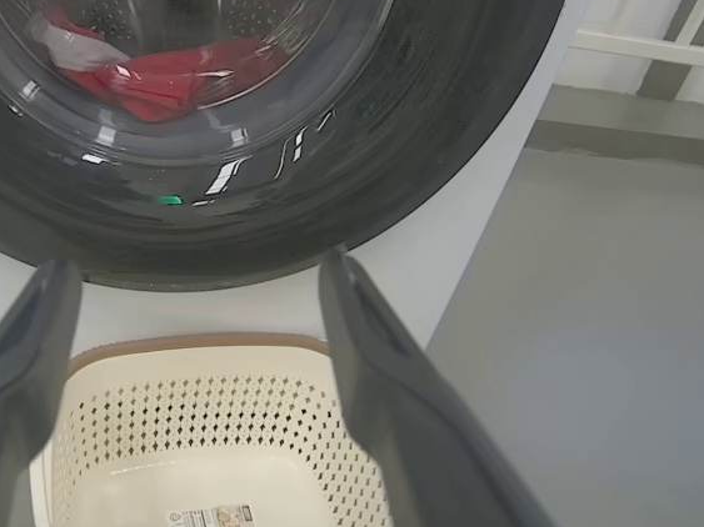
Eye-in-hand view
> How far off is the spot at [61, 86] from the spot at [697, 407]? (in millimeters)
About 898 mm, straight-line.
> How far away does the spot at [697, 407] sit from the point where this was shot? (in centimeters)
94 cm or so.
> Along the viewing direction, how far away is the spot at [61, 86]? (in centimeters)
Maybe 46 cm.
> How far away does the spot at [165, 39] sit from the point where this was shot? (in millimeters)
It's 491 mm away.
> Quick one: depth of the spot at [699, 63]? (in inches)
Estimated at 67 in.
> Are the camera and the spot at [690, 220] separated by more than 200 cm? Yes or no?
No
